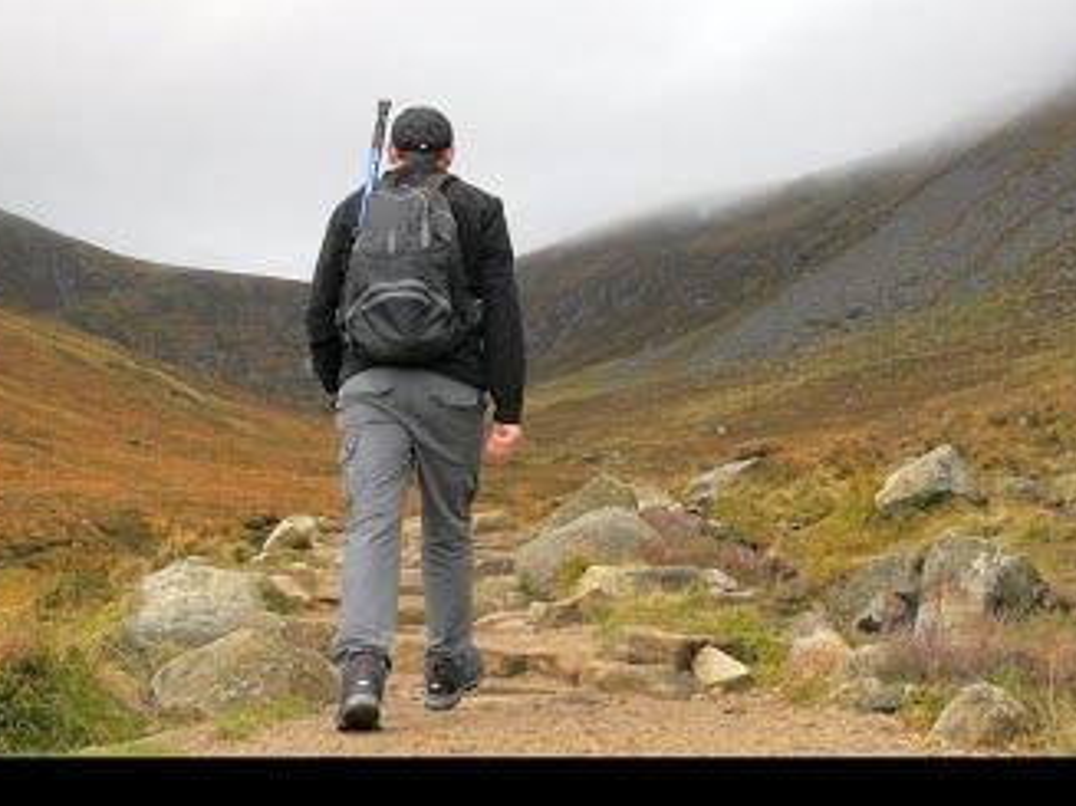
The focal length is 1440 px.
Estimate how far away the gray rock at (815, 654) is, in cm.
804.7
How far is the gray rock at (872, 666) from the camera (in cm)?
740.2
